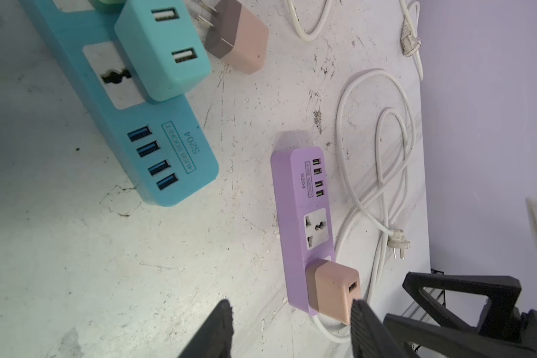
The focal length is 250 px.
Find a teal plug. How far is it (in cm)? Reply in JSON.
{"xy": [156, 31], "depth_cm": 11.6}
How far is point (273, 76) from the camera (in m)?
0.261
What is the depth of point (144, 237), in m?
0.177
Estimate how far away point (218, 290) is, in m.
0.214
